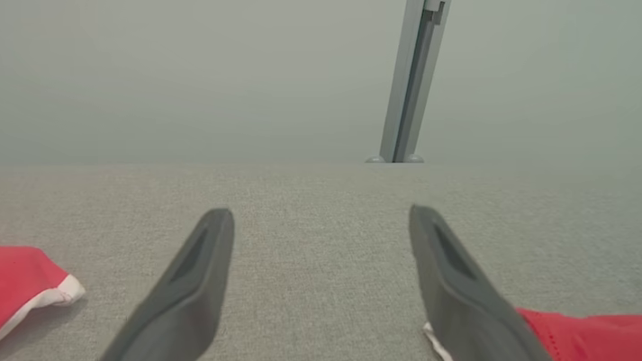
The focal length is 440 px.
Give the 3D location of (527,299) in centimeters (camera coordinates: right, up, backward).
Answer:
(13.1, -7.5, -27.3)

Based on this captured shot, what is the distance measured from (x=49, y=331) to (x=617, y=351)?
266 mm

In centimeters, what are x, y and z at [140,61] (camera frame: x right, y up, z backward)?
(-24.7, 16.4, -61.1)

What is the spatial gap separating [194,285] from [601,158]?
3.190 ft

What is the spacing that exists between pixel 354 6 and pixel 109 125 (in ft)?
1.291

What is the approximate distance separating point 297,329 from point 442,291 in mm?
169

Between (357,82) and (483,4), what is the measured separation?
0.229 m

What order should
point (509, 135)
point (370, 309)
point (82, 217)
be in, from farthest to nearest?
1. point (509, 135)
2. point (82, 217)
3. point (370, 309)

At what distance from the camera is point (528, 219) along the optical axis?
365 millimetres

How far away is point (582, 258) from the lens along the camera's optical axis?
1.038ft

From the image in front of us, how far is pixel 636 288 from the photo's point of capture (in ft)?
0.957

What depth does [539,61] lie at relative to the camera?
0.740m

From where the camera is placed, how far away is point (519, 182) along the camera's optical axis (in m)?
0.435

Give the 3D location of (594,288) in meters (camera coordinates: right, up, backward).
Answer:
(0.184, -0.072, -0.287)

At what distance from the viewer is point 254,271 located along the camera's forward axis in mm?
272

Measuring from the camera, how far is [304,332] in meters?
0.233

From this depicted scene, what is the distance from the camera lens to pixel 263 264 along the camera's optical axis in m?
0.280

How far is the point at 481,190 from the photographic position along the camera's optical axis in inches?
16.10

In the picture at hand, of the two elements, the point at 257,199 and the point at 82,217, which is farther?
the point at 257,199

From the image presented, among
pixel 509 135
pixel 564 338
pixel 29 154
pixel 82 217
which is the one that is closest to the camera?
pixel 564 338

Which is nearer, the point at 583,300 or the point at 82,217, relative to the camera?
the point at 583,300

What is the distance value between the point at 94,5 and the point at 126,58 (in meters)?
0.073

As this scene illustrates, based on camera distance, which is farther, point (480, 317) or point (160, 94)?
point (160, 94)
